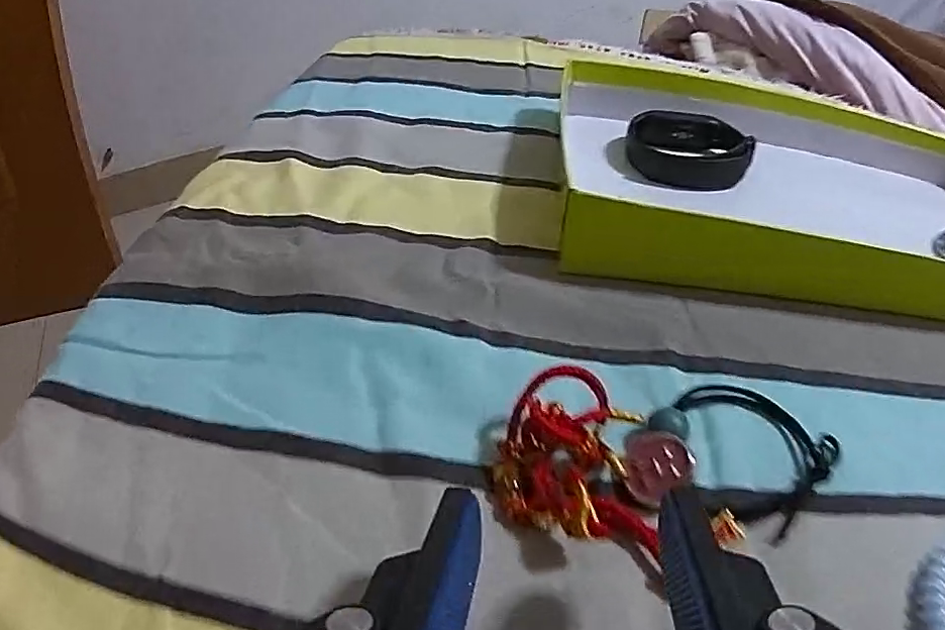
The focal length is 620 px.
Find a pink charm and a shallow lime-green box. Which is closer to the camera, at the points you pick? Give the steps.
Pink charm: pixel (656, 458), depth ≈ 16.5 cm
Shallow lime-green box: pixel (841, 203), depth ≈ 30.5 cm
Comparison: 16.5 < 30.5
Answer: pink charm
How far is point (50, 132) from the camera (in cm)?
61.6
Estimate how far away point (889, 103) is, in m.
0.549
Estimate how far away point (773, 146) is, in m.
0.340
